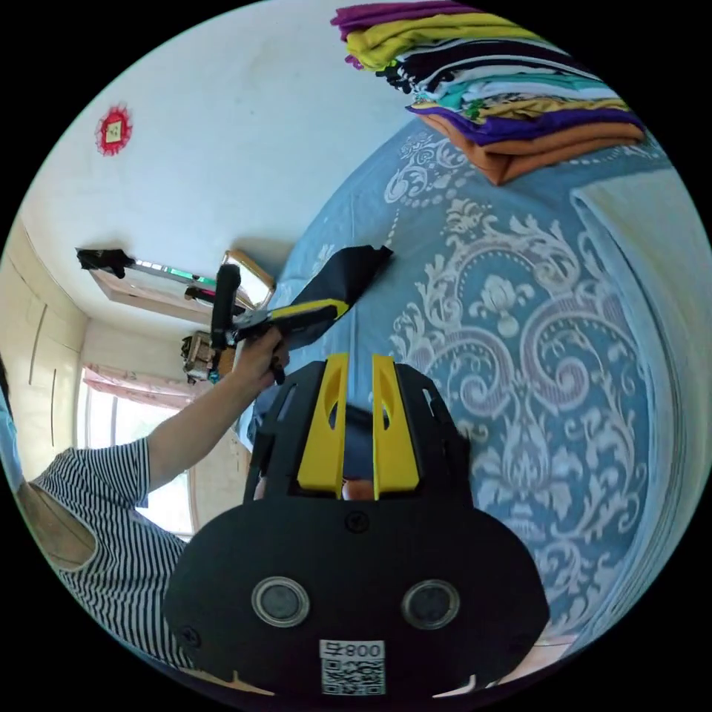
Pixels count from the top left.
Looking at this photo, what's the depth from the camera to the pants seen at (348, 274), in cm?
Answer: 31.2
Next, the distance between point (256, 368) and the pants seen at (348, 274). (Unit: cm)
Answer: 20.1
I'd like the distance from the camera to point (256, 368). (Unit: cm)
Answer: 28.2
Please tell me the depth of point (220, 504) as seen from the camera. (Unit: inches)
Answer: 93.5
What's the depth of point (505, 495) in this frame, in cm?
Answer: 11.2
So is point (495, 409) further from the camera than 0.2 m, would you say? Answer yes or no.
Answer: no
